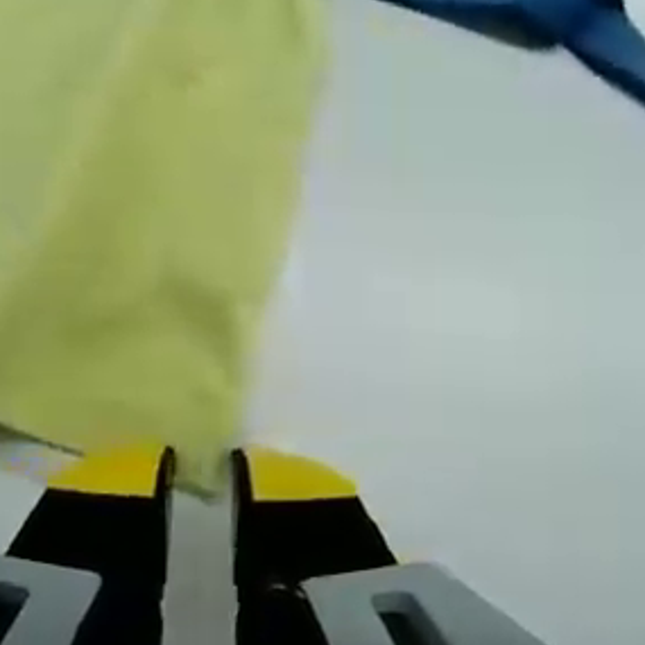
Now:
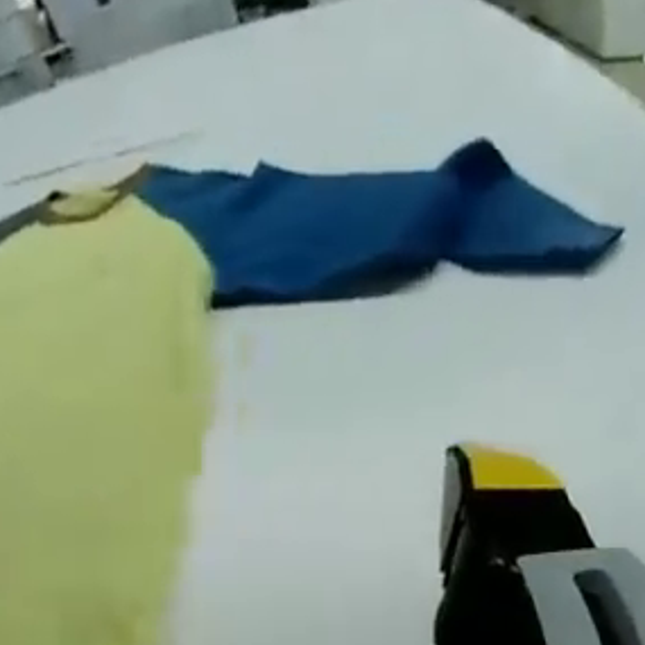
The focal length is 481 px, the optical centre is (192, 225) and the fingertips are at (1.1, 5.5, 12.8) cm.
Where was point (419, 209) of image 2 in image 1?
out of view
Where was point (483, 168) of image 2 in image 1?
out of view
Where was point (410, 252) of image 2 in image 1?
[540, 17]
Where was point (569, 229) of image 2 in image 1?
out of view
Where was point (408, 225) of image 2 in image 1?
out of view
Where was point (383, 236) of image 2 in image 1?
out of view
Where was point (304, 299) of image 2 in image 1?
[424, 11]
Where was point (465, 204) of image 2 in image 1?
[588, 8]
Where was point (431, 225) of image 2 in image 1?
[561, 5]
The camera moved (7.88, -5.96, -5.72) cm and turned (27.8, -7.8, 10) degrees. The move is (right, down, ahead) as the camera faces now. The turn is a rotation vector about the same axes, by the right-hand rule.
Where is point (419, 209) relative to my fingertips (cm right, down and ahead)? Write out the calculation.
Match in image 1: out of view, so can't triangulate
Depth ≈ 26.9 cm
Right of the camera ≈ 13.8 cm
Down from the camera ≈ -1.0 cm
Offset = (right, down, depth) − fingertips = (13.8, -1.0, 26.9) − (1.1, 5.5, 12.8) = (12.7, -6.5, 14.1) cm
Between the fingers? no
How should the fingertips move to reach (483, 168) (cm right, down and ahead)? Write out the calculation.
Match in image 1: out of view, so can't triangulate
Depth ≈ 27.7 cm
Right of the camera ≈ 19.4 cm
Down from the camera ≈ -3.8 cm
Offset = (right, down, depth) − fingertips = (19.4, -3.8, 27.7) − (1.1, 5.5, 12.8) = (18.3, -9.3, 14.9) cm
Between the fingers? no
